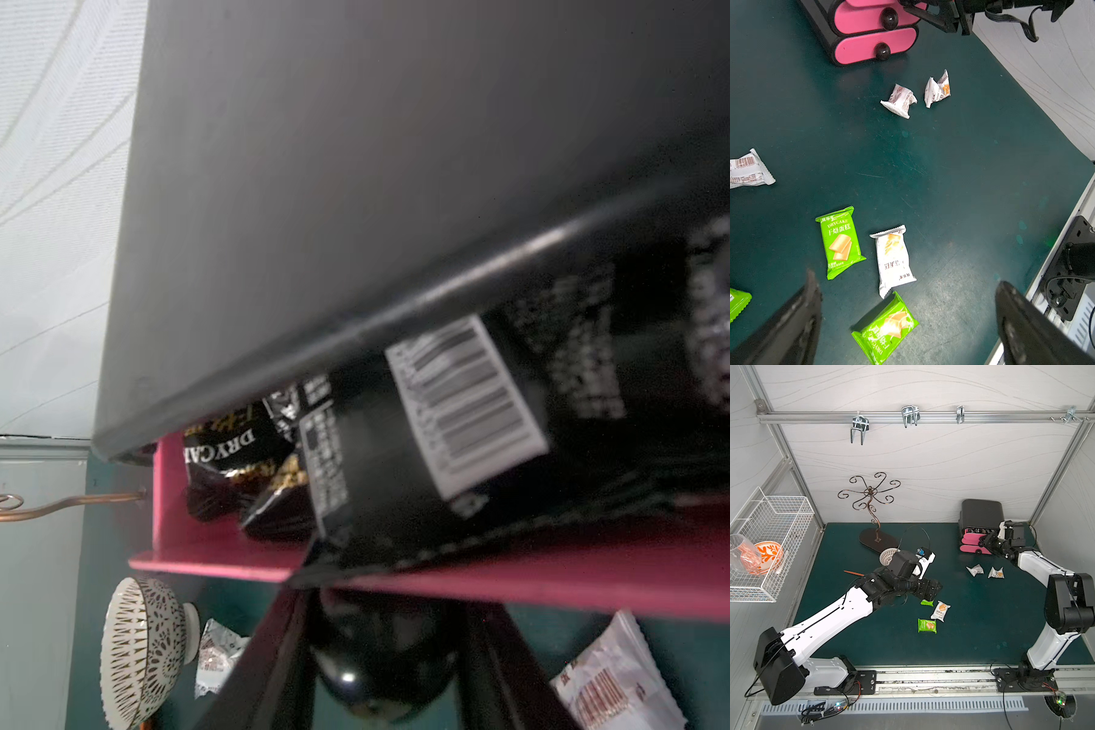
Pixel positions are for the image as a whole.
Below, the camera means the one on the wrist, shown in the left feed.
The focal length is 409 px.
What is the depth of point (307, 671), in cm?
7.6
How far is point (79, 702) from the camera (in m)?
0.56
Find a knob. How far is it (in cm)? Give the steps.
Location: (374, 670)
Endpoints: (310, 648), (454, 665)
Span in the image = √((454 - 310)² + (665 - 648)²) = 145 px
Physical span ≈ 2.6 cm
Distance = focal length × physical span / span in the image = 409 × 2.6 / 145 = 7.3 cm
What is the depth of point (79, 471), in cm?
73.7
